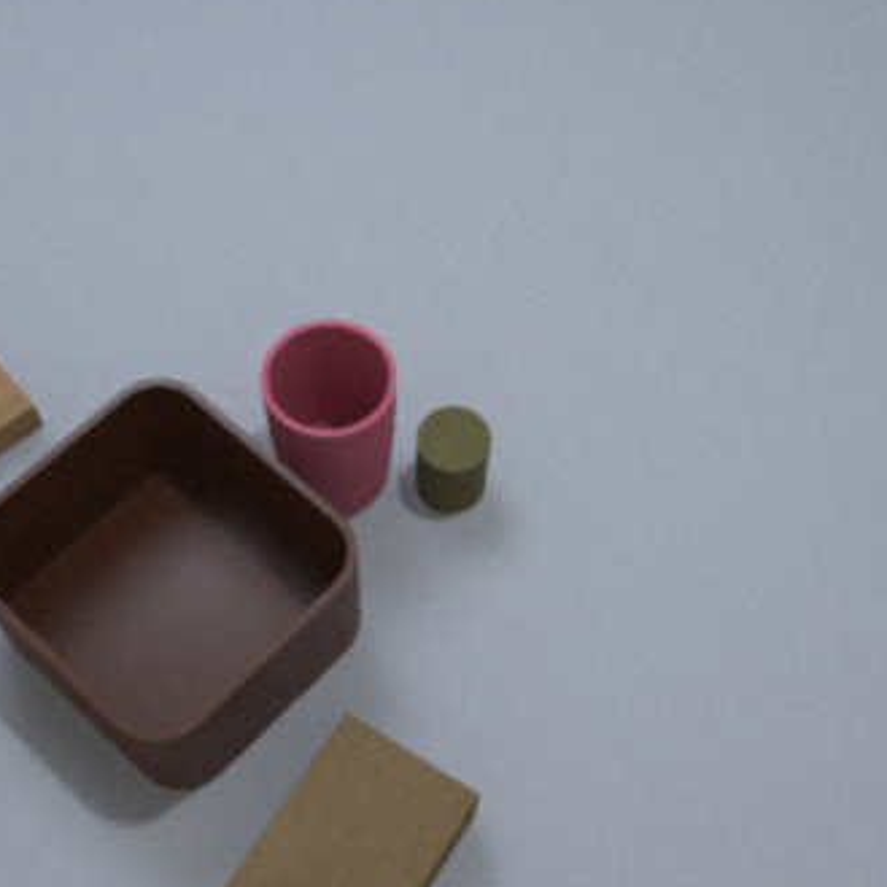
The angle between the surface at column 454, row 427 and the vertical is 90 degrees.
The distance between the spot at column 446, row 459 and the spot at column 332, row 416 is 7.3 centimetres.
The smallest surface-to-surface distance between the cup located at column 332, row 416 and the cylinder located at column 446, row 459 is 1.0 centimetres.
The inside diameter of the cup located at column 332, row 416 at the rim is 5.2 centimetres.
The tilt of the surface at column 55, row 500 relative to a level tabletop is 90 degrees.
